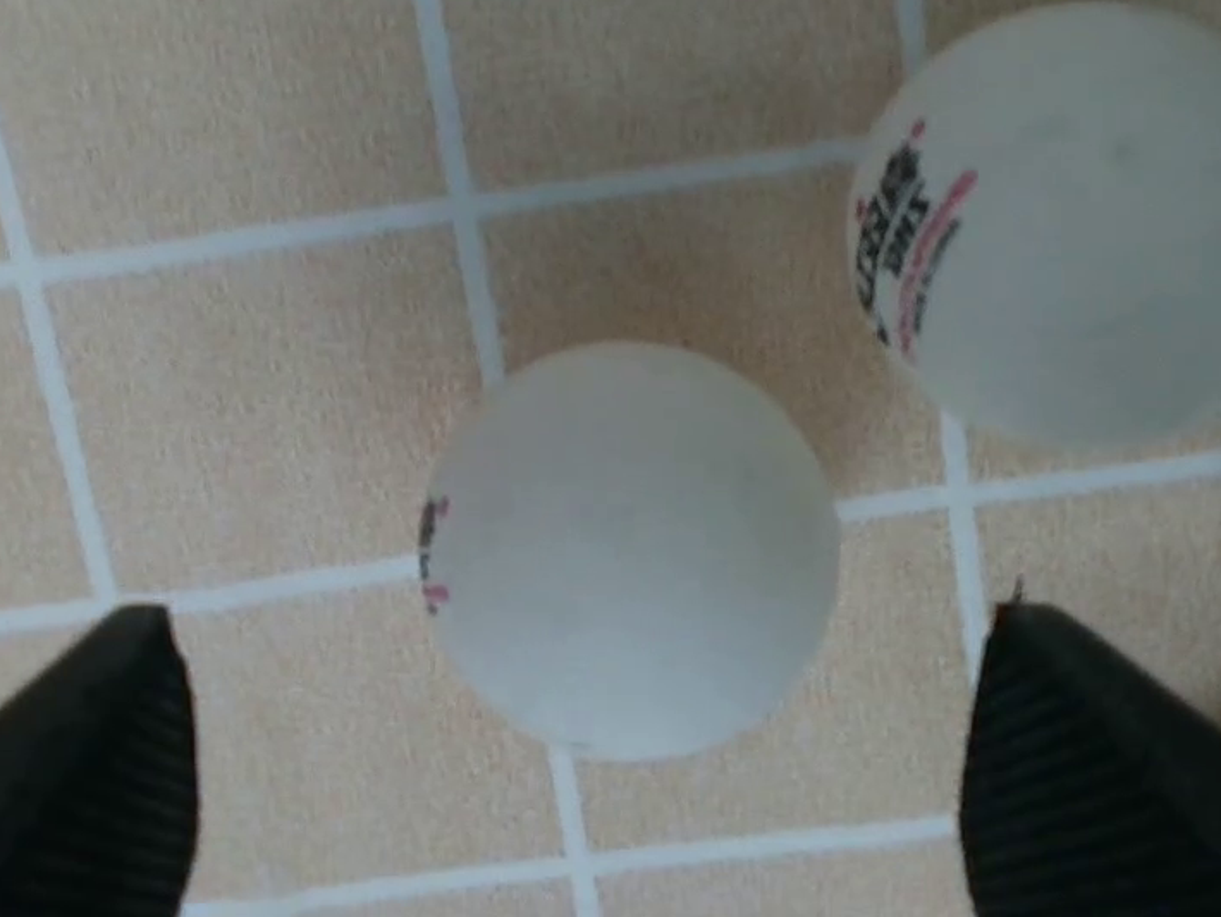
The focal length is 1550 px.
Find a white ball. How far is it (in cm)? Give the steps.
Location: (633, 532)
Edges: (424, 534), (838, 571)
Span in pixels = √((838 − 424)² + (571 − 534)²) = 416 px
True span ≈ 3.8 cm
Depth = focal length × true span ÷ span in pixels = 1550 × 3.8 ÷ 416 = 14.2 cm
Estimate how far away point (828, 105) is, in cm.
15.8
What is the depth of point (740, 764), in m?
0.176
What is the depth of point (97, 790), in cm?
9.6
